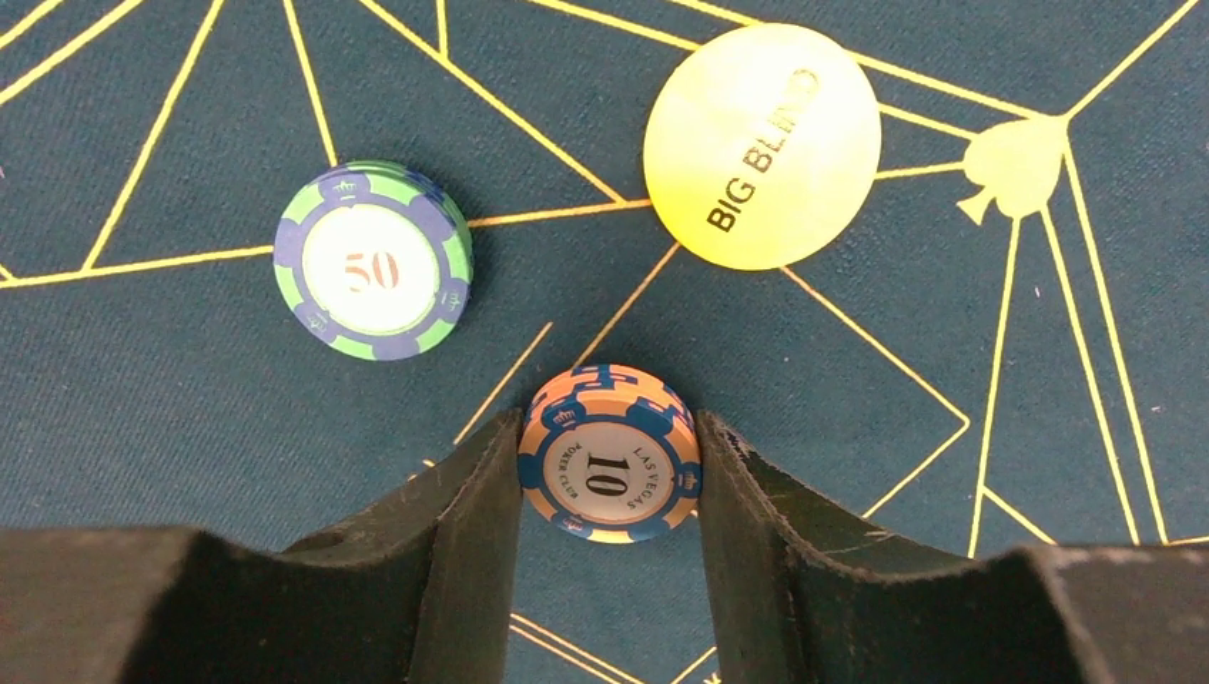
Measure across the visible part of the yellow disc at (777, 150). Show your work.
Physical span ≈ 4.8 cm
Edges: (654, 110), (872, 182)
Apparent span = √((872 - 654)² + (182 - 110)²) = 230 px
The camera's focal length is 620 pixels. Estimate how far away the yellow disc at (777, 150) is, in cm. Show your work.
Distance = focal length × physical span / apparent span = 620 × 4.8 / 230 = 12.9 cm
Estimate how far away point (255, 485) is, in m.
0.157
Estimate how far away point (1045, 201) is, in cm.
13.4
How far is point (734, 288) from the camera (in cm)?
14.0
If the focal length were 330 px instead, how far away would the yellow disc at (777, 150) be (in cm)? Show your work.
Distance = focal length × physical span / apparent span = 330 × 4.8 / 230 = 6.9 cm
